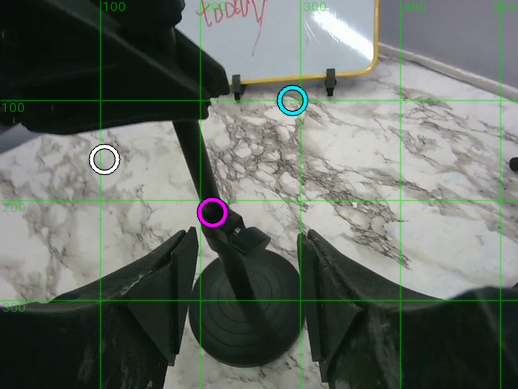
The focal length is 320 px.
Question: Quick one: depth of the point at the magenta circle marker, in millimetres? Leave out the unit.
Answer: 187

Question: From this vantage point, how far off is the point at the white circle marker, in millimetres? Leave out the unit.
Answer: 477

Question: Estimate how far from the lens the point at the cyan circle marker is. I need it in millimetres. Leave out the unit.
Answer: 517

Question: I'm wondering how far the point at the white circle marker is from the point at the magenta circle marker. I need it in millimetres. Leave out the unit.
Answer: 364

